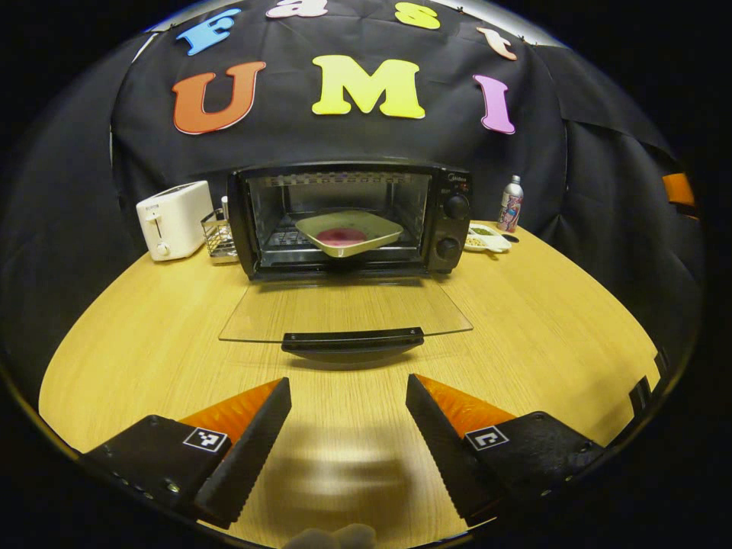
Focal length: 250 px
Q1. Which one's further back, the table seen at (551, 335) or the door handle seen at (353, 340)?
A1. The table.

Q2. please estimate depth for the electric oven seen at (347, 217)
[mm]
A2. 428 mm.

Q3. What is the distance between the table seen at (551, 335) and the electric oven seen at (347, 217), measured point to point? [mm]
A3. 408 mm.

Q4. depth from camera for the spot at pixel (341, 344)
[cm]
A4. 22.7 cm.

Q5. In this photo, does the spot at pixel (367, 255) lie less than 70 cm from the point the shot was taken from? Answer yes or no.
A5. Yes.

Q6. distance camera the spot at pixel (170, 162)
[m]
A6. 0.479 m.

